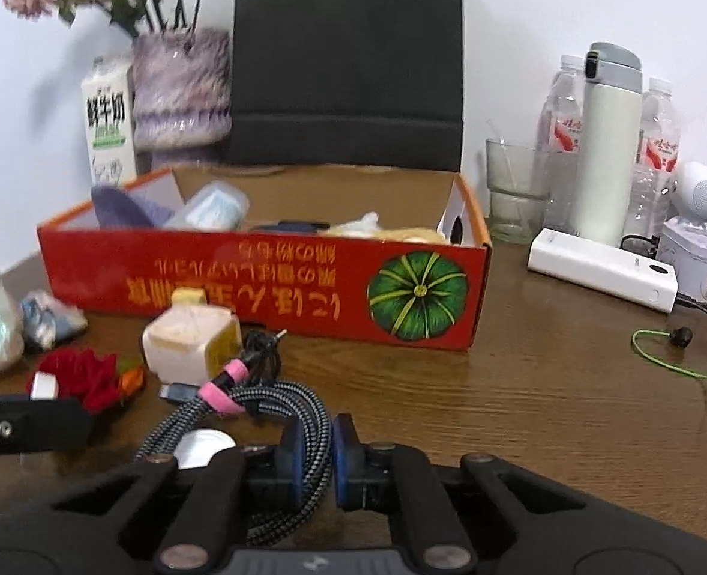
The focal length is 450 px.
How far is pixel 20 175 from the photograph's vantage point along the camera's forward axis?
677 millimetres

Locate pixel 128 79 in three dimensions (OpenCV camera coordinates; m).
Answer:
(-0.287, -0.279, 0.488)

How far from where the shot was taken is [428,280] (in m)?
0.257

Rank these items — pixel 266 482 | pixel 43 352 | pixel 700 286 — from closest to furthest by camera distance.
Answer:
1. pixel 266 482
2. pixel 43 352
3. pixel 700 286

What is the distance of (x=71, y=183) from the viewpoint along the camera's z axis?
2.191ft

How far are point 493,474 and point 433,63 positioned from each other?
0.423m

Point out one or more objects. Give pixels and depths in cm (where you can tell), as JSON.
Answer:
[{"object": "pink strap", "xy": [219, 398], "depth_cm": 17.2}, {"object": "braided cable", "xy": [257, 415]}, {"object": "brown wooden table", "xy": [527, 396], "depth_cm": 23.8}]

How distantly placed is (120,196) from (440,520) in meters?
0.342

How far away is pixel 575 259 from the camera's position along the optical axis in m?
0.374

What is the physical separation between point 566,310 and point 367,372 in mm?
187

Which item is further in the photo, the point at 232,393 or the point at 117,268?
the point at 117,268

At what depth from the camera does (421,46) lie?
1.332ft

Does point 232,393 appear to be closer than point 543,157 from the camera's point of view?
Yes

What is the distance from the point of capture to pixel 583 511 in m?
0.063

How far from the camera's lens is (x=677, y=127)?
440mm

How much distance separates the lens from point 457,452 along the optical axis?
20.0cm

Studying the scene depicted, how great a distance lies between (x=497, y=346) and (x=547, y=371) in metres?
0.039

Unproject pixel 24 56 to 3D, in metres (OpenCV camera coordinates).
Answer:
(-0.586, -0.443, 0.573)
